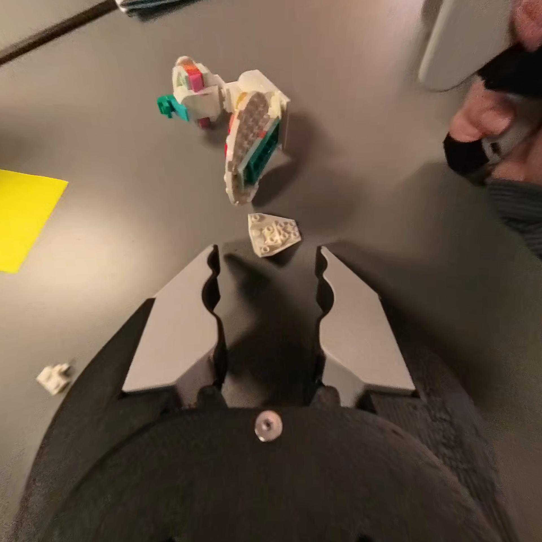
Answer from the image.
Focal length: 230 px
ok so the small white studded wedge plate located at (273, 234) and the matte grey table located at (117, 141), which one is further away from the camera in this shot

the matte grey table

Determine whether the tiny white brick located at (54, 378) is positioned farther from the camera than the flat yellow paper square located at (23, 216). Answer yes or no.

no

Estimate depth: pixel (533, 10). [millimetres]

76 millimetres

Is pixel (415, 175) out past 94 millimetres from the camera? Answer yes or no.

yes

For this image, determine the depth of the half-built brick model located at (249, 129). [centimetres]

12.5 centimetres

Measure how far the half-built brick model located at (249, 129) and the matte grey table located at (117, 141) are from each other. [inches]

5.4 inches

